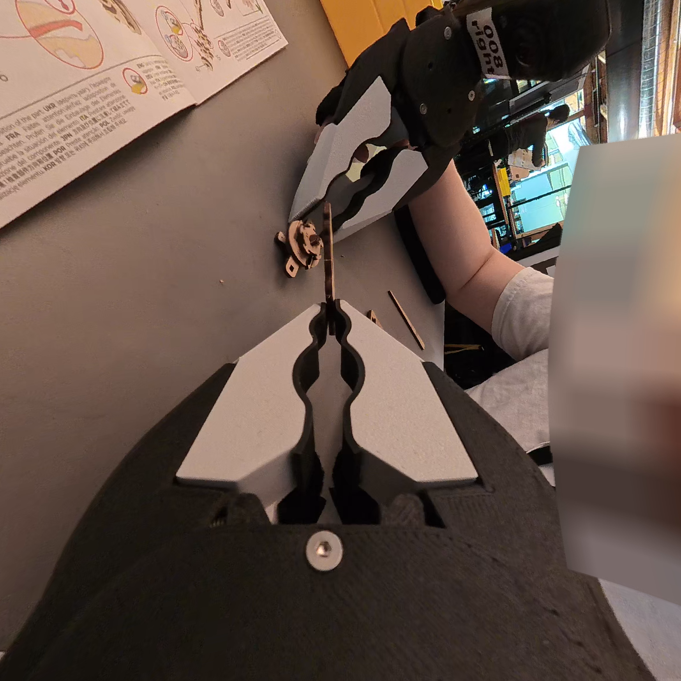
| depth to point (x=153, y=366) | 12 centimetres |
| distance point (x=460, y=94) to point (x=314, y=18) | 21 centimetres |
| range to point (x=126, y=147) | 13 centimetres |
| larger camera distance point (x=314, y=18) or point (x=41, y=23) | point (x=314, y=18) |
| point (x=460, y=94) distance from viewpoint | 21 centimetres |
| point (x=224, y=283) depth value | 16 centimetres |
